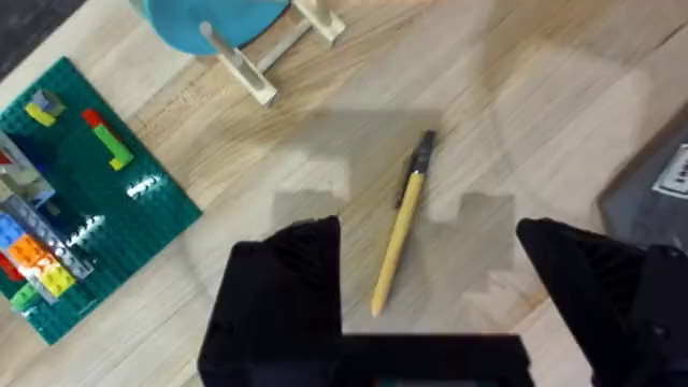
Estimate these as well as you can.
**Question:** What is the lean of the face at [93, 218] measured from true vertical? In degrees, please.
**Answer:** 89

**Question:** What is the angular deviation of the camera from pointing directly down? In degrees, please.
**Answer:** 2

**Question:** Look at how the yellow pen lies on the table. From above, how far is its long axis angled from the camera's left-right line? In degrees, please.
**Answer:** 74

